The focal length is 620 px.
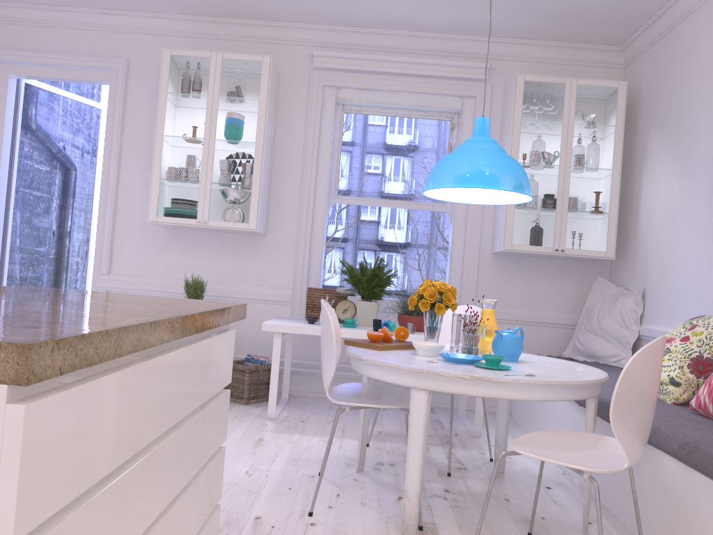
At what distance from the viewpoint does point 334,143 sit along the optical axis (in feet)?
16.7

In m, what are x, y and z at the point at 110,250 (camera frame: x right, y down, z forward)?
(-1.96, -0.14, 4.93)

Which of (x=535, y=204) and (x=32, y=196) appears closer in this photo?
(x=535, y=204)

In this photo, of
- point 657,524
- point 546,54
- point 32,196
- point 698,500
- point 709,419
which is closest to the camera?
point 698,500

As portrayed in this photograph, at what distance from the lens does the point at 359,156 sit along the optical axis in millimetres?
5086

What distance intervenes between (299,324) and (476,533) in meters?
2.28

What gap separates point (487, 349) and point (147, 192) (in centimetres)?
322

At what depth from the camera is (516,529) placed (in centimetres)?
246

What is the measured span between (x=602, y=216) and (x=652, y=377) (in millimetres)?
2883

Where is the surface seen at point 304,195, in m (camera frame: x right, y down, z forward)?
(-0.41, -0.58, 4.93)

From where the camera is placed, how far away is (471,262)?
4.89m

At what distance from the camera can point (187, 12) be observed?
192 inches

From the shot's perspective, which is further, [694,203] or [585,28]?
[585,28]

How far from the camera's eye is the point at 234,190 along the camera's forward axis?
4550 millimetres

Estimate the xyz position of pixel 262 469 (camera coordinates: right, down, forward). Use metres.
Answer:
(-0.45, 0.96, 2.94)

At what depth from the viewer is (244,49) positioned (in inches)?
196

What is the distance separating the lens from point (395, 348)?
2845 mm

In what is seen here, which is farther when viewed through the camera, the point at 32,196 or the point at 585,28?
the point at 32,196

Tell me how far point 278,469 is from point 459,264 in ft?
8.26

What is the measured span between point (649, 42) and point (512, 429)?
9.62 feet

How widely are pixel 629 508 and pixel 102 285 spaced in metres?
4.04

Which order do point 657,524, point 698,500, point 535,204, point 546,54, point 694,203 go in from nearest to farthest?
point 698,500, point 657,524, point 694,203, point 535,204, point 546,54

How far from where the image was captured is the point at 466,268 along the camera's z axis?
4.90 metres
